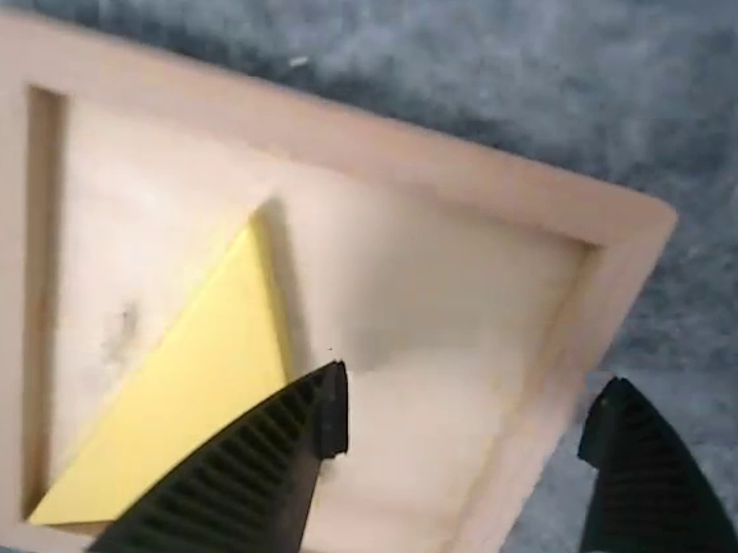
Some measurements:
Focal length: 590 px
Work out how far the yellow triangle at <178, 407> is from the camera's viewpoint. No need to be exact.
~0.13 m.
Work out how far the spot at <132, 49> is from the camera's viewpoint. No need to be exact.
~0.10 m.
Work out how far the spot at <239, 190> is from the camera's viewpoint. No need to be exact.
~0.12 m.
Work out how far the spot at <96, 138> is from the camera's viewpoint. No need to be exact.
~0.11 m.
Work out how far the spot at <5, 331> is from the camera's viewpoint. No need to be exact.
~0.12 m.
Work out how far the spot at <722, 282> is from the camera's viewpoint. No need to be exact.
~0.12 m.
